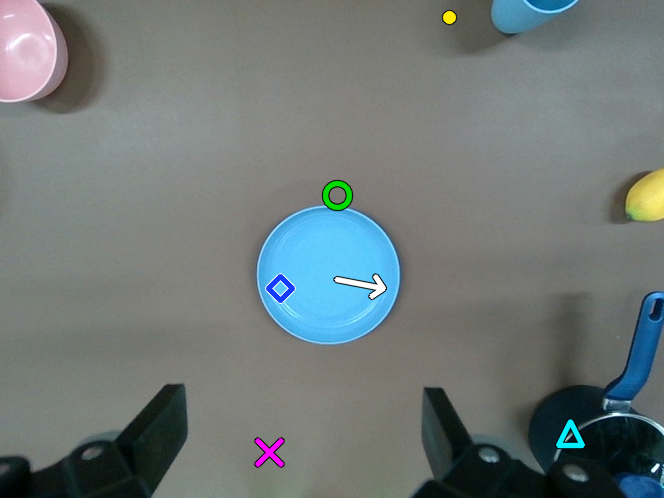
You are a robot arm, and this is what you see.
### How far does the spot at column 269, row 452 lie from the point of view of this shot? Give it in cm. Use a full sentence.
The distance between the lens and the spot at column 269, row 452 is 64.2cm.

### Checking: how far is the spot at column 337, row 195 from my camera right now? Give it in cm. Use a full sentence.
From the look of it, the spot at column 337, row 195 is 56.4cm from the camera.

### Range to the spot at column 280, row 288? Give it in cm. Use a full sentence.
In this image, the depth of the spot at column 280, row 288 is roughly 57.9cm.

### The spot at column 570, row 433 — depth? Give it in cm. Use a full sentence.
The spot at column 570, row 433 has a depth from the camera of 51.2cm.

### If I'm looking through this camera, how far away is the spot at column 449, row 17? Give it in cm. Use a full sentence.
The camera is separated from the spot at column 449, row 17 by 51.8cm.

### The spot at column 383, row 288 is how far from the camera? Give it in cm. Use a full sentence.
The camera depth at the spot at column 383, row 288 is 57.4cm.

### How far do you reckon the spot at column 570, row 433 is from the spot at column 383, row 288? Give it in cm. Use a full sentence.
The distance separating the spot at column 570, row 433 and the spot at column 383, row 288 is roughly 30.2cm.

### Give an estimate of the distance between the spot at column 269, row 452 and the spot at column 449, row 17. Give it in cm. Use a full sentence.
A straight line from the spot at column 269, row 452 to the spot at column 449, row 17 would be 68.8cm long.

